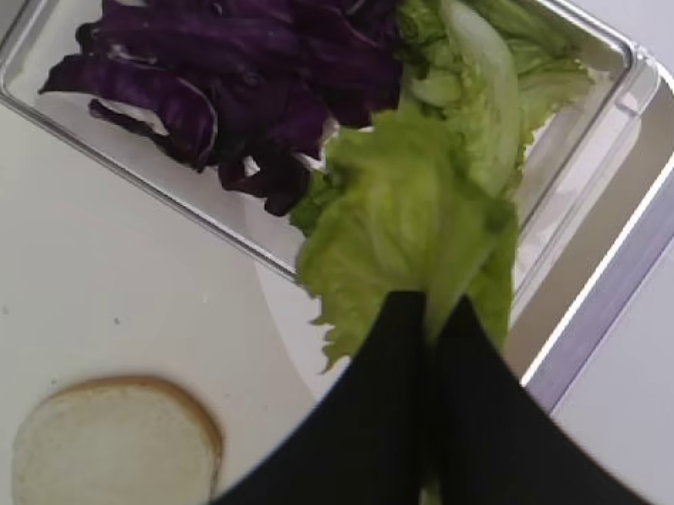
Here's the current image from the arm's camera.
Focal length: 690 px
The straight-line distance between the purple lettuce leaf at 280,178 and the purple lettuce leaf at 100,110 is 2.9 inches.
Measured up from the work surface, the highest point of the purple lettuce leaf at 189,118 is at 0.9 inches.
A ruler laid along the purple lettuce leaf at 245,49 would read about 3.2 inches.
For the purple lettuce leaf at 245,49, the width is 0.8 inches.
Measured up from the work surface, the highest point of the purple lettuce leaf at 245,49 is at 1.3 inches.
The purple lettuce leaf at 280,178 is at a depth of 11.0 inches.
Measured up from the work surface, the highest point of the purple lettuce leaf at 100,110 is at 0.7 inches.
